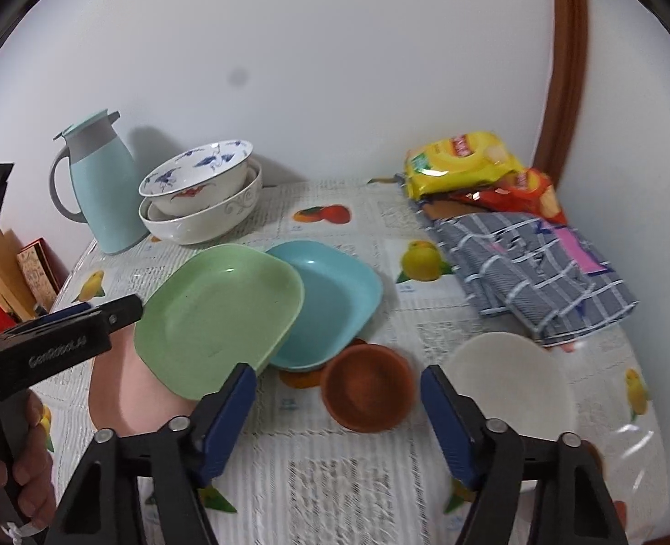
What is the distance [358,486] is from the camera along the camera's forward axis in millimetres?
164

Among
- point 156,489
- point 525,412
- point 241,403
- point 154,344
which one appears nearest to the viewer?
point 156,489

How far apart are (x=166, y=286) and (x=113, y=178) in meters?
0.258

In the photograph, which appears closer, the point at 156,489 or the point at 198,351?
the point at 156,489

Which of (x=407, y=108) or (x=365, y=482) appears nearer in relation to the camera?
(x=365, y=482)

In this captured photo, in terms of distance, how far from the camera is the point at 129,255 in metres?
0.369

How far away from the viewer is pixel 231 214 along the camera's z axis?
336 mm

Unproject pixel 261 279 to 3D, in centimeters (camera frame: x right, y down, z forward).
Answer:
(-6.6, 0.6, 24.4)

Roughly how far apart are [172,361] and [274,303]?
105mm

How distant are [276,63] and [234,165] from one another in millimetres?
210

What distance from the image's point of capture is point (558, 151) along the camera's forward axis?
42.6 centimetres

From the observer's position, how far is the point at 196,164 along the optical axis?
417 millimetres

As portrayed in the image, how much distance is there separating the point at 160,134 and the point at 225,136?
13.1cm

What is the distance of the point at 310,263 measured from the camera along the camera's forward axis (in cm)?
31.8

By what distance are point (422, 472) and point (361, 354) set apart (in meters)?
0.110

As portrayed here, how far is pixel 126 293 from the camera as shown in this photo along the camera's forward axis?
30.9 cm

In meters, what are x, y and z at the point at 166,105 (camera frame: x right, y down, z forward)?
(-0.292, -0.298, 0.364)

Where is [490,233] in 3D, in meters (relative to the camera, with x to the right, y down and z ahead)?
(0.190, -0.051, 0.308)

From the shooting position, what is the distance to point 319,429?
0.198m

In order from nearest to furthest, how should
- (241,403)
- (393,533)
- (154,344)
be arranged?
1. (241,403)
2. (393,533)
3. (154,344)

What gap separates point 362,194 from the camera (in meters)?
0.452

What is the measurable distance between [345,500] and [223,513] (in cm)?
9.7

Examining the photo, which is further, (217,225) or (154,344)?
(217,225)
